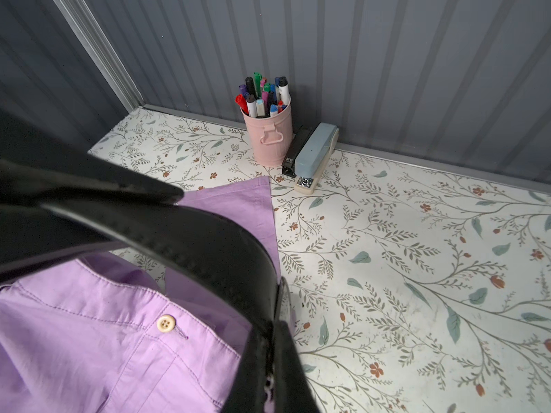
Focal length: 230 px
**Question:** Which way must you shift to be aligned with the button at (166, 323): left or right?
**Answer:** Left.

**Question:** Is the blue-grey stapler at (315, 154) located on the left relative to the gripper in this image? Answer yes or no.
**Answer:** No.

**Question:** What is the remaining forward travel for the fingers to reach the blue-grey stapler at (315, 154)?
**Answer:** 33.8 cm.

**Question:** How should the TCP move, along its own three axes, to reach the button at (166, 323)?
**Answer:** Left 9.9 cm / down 10.1 cm / forward 8.1 cm.

